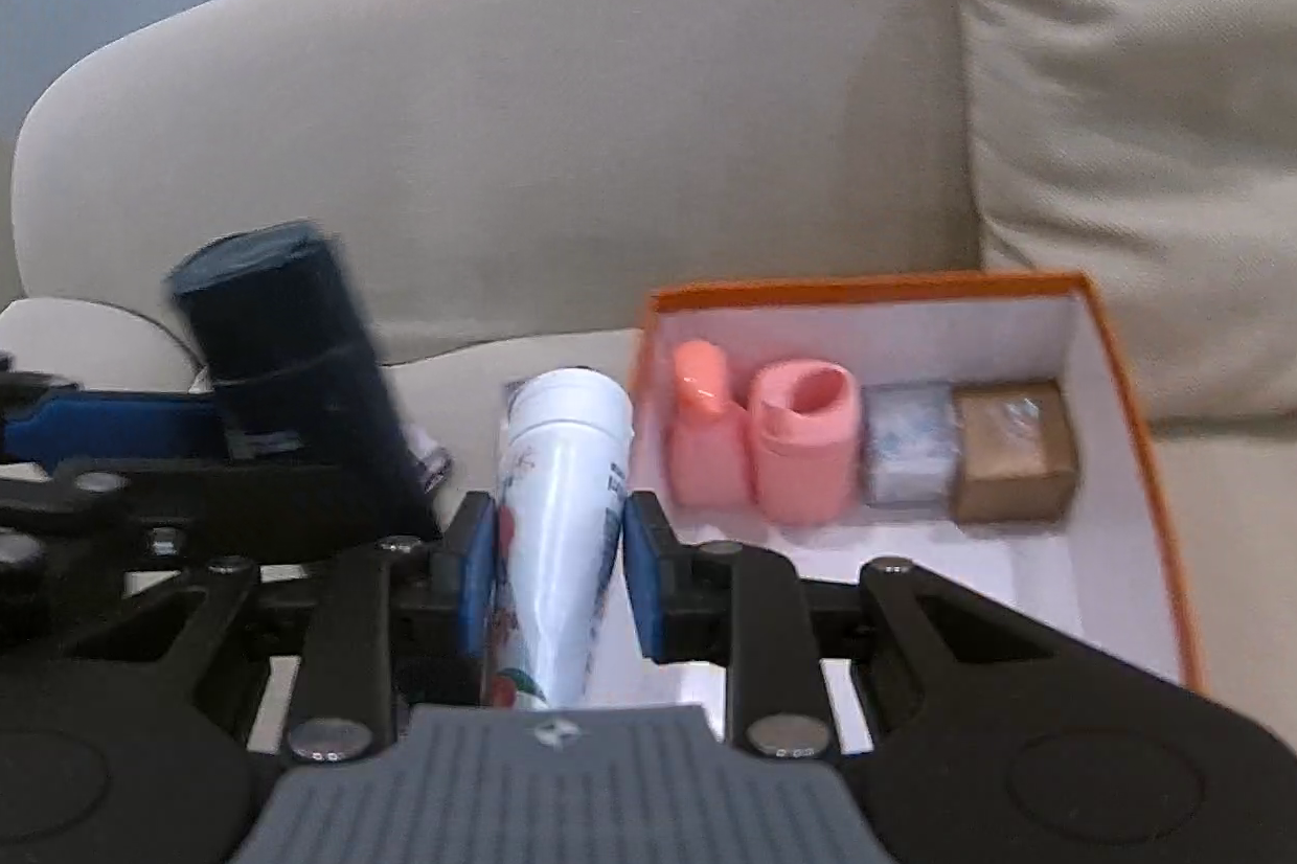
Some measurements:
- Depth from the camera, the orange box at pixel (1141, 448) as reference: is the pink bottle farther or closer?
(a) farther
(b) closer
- (a) farther
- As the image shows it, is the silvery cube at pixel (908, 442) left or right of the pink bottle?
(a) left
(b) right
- (b) right
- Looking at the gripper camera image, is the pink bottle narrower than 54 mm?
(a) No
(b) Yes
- (b) Yes
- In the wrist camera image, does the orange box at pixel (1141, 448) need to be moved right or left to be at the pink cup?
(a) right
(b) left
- (b) left
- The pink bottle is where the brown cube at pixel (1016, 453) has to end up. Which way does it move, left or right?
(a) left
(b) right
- (a) left
